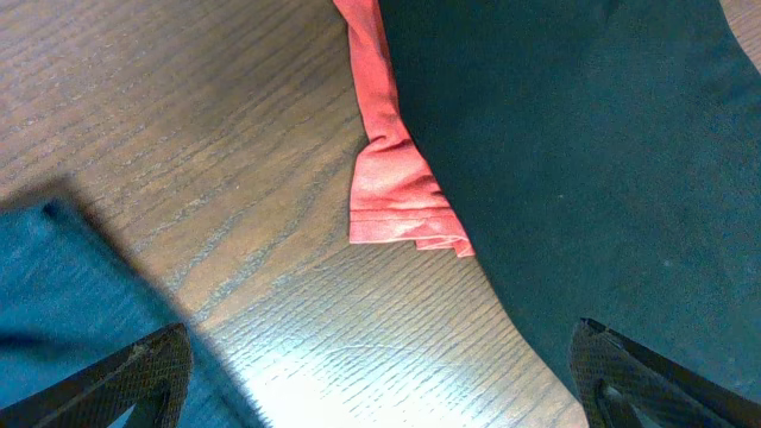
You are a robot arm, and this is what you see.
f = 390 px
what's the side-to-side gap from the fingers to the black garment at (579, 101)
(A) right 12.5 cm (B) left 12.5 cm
A

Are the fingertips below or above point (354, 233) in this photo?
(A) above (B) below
B

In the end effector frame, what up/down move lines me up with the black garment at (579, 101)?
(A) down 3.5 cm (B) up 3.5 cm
B

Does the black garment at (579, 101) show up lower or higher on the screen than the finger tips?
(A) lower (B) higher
B

